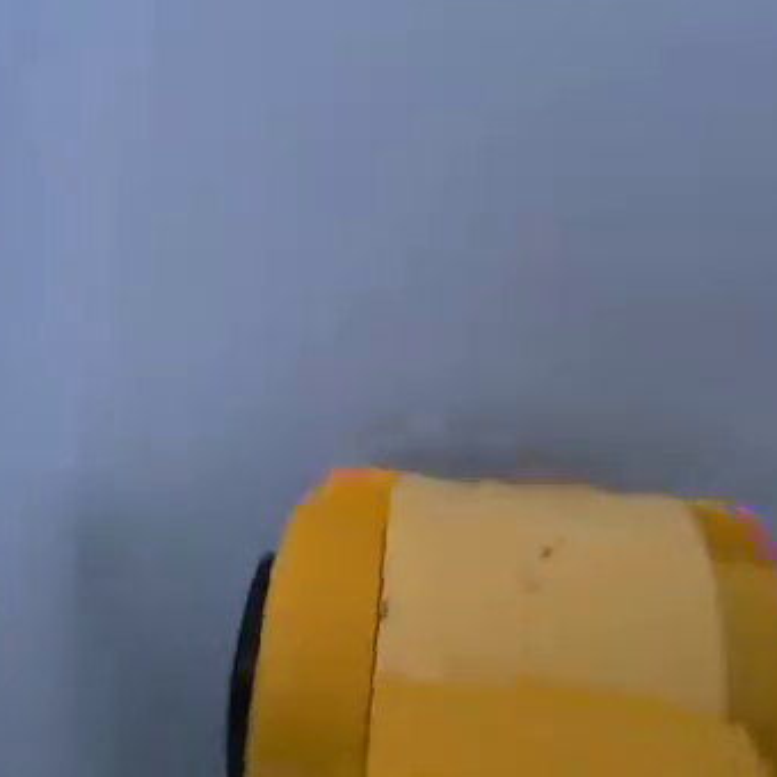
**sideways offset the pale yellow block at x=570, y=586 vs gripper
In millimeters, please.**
right by 17 mm

